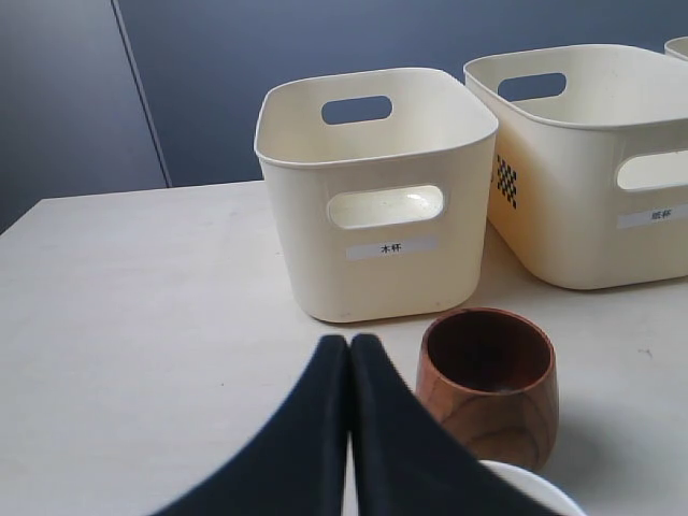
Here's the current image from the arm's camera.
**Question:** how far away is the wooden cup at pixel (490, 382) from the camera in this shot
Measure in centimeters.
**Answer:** 35 centimeters

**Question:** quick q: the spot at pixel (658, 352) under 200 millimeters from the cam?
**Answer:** nope

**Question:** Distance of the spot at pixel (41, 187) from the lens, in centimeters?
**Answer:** 104 centimeters

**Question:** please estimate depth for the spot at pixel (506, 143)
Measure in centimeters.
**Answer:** 47 centimeters

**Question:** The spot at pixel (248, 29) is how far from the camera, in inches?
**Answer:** 37 inches

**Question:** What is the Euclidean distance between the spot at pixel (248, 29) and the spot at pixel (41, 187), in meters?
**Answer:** 0.51 meters

